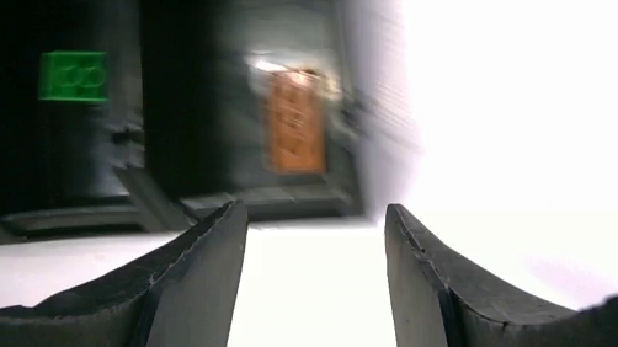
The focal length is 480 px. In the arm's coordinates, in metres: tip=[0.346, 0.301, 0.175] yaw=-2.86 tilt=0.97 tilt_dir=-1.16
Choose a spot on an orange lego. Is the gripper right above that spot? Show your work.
Orange lego: pixel (294, 121)
Going straight down, the gripper lands at: (361, 207)
Error right in the picture ≈ -0.045 m
Error up in the picture ≈ 0.053 m
Picture right, in the arm's axes = (cos(yaw), sin(yaw)) = (cos(-2.86), sin(-2.86)) = (-0.961, -0.278)
Picture up, in the arm's axes = (-sin(yaw), cos(yaw)) = (0.278, -0.961)
Move = error right × picture right + error up × picture up = -0.045 × (-0.961, -0.278) + 0.053 × (0.278, -0.961) = (0.058, -0.038) m
Target = tip + move = (0.346, 0.301) + (0.058, -0.038) = (0.404, 0.263) m
Length of the move = √(0.058² + (-0.038)²) = 0.069 m
Lined up (within 0.02 m)? 0.069 ≥ 0.02, so no
